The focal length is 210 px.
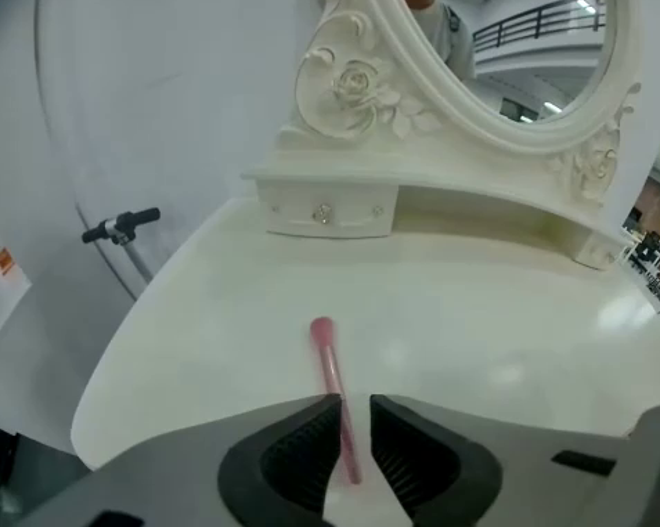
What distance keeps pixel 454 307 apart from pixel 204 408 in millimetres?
240

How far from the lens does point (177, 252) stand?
0.279 meters

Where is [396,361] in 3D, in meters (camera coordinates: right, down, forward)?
(0.052, 0.077, 0.147)

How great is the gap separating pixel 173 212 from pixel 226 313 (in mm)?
365

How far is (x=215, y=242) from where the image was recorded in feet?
0.954

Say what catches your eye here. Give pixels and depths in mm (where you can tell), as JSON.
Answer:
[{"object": "oval mirror", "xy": [519, 39]}, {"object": "slim pink makeup stick", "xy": [332, 382], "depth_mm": 137}]

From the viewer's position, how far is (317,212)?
0.257 metres

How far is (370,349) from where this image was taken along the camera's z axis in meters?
0.158

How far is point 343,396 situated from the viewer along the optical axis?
0.129 meters

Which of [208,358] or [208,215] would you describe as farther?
[208,215]

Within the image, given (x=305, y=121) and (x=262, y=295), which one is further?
(x=305, y=121)

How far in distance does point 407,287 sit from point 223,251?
0.238 metres

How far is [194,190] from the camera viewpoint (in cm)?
38.3

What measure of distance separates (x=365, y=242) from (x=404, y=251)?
52mm

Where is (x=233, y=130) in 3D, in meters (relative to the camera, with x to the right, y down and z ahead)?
(-0.163, -0.223, 0.315)

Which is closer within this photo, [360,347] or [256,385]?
[256,385]

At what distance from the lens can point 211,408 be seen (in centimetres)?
12.4

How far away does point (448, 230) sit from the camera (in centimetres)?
30.6
